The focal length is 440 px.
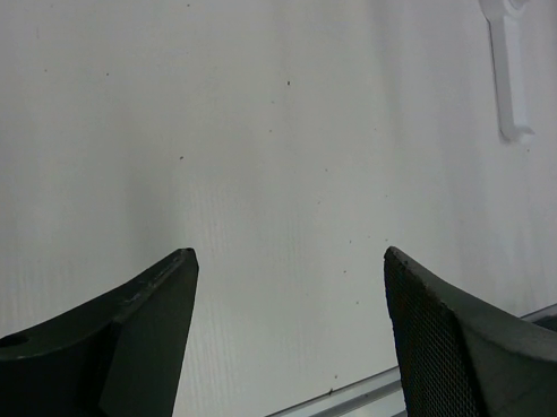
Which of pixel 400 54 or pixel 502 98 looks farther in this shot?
pixel 502 98

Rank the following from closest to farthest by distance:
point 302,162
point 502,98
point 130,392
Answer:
point 130,392 → point 302,162 → point 502,98

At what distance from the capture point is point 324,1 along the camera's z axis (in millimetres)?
399

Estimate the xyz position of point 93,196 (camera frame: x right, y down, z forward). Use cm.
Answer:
(-11.6, -0.8, 27.8)

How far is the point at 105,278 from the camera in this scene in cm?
27.8

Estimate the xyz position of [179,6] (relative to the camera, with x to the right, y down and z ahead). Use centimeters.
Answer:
(-7.2, -14.8, 32.0)

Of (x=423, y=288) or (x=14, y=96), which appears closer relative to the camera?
(x=423, y=288)

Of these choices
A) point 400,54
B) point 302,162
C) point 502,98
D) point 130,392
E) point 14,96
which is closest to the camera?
point 130,392

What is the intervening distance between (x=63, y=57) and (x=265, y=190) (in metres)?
0.165

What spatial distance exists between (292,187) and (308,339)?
4.93 inches

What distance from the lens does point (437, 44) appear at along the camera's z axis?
0.488 metres

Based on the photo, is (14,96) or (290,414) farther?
(290,414)

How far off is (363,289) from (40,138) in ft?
0.926

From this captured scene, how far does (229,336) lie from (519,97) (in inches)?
18.26

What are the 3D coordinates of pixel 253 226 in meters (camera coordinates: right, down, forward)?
(-0.019, 0.014, 0.340)

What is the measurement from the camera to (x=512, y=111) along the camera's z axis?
0.534 m

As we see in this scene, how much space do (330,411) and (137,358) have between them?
1.028 ft

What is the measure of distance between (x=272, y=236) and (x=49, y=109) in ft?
0.582

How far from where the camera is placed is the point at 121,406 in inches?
3.46

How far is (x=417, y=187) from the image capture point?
45.0cm

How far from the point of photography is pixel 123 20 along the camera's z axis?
29.6 cm

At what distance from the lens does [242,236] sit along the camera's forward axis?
0.334 meters

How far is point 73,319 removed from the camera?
0.089 meters
